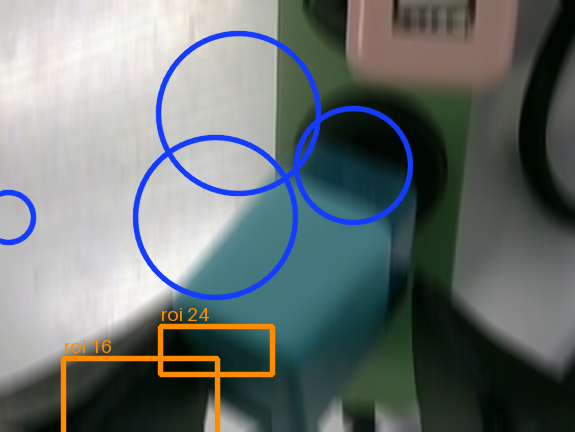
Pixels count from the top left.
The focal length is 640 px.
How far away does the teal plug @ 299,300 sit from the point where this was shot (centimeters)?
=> 10.6
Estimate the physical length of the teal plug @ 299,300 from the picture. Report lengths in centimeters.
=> 5.5
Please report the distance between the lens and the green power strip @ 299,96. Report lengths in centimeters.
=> 14.1
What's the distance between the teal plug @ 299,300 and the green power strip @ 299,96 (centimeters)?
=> 5.3
